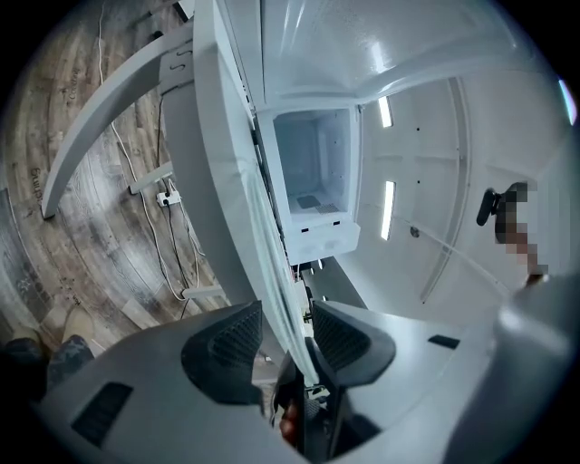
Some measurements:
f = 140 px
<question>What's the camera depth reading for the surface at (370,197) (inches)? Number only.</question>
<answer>142.5</answer>
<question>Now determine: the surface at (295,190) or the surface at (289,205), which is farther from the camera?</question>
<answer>surface at (295,190)</answer>
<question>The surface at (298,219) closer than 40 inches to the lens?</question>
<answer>yes</answer>
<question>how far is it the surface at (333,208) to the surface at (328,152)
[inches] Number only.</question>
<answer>8.5</answer>
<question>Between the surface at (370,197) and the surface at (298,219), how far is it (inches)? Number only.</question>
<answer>162.3</answer>
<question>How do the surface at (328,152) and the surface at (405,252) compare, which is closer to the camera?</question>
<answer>surface at (328,152)</answer>
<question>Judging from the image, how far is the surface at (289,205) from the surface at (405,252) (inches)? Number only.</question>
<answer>132.1</answer>
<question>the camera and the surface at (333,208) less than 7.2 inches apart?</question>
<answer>no</answer>
